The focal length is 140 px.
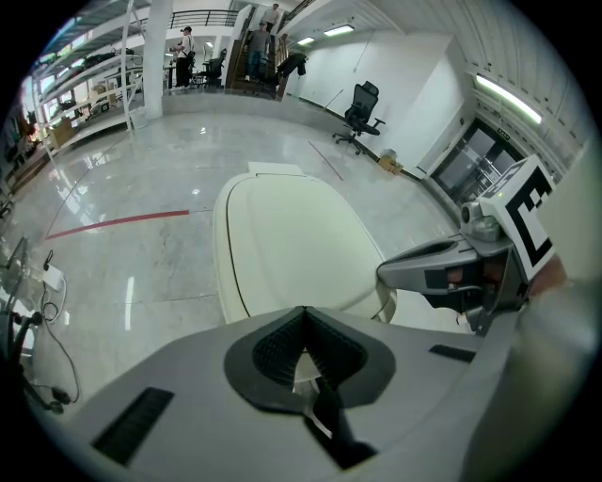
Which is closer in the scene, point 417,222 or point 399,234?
point 399,234

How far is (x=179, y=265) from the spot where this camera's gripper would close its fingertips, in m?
0.571

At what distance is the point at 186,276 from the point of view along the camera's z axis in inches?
16.82

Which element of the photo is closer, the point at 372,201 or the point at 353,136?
the point at 372,201

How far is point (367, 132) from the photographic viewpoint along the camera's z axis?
1.807 m

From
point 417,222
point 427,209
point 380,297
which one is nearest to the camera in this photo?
point 380,297

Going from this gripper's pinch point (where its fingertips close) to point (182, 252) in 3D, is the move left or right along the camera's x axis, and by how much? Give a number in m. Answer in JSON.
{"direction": "left", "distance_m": 0.474}

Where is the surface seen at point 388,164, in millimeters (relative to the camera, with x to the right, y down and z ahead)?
(1541, -1346, 2099)

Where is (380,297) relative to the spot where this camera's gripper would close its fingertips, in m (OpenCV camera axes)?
(0.089, 0.018, 0.045)

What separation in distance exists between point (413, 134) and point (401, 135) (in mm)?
342

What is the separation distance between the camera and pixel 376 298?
0.154 m

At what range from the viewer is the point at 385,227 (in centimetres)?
100.3

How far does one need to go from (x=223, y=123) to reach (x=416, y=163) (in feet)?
12.526

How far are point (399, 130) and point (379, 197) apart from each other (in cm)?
169.8

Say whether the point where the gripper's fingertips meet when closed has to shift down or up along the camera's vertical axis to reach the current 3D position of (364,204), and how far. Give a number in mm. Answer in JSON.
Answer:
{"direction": "up", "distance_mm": 346}

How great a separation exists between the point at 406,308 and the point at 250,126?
2.315 meters

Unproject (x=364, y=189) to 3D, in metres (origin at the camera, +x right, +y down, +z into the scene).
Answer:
(0.608, -0.492, 1.265)

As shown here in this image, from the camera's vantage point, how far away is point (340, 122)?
2301mm

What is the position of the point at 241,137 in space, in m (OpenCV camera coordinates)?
(-0.591, -1.011, 1.159)

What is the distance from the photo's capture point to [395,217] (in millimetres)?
1167

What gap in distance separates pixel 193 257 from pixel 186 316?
221 millimetres

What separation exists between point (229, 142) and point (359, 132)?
2.019 meters

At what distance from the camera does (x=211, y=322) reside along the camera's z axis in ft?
1.249

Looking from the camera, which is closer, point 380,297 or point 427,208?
point 380,297

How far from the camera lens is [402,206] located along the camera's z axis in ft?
4.598

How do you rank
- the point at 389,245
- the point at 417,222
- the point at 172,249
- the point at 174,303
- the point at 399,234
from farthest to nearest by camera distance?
the point at 417,222
the point at 399,234
the point at 389,245
the point at 172,249
the point at 174,303

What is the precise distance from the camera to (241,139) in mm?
1130
